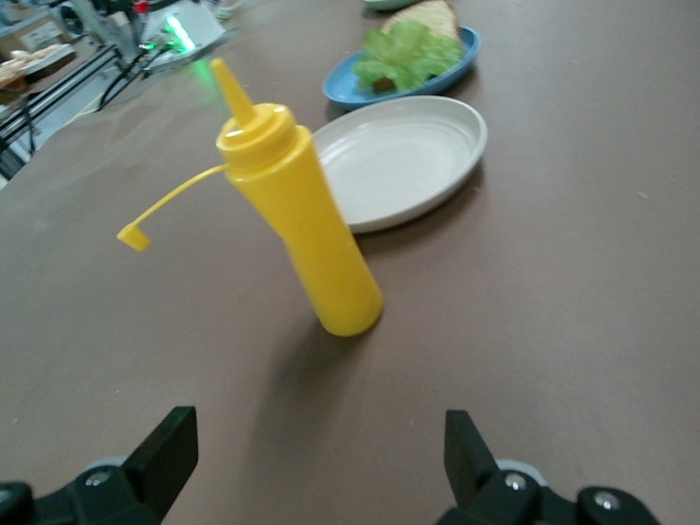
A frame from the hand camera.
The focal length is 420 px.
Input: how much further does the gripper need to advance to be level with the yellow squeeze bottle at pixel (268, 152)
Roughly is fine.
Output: 0.05 meters
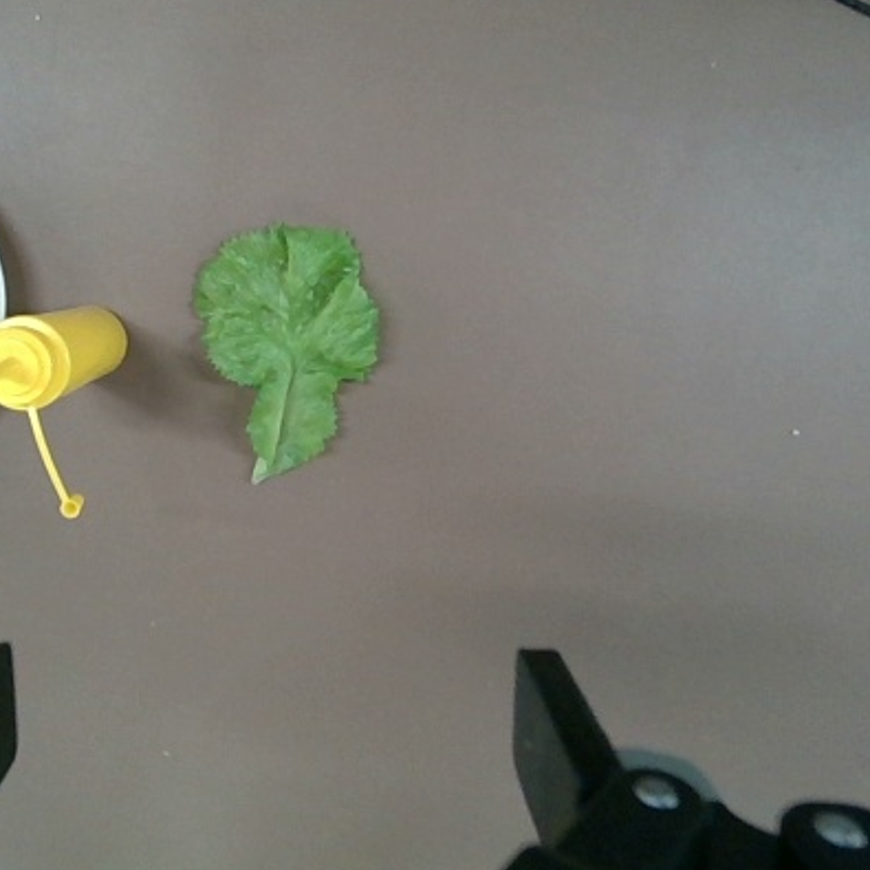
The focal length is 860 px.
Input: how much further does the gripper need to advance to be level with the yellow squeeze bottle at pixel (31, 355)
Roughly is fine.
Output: 0.26 meters
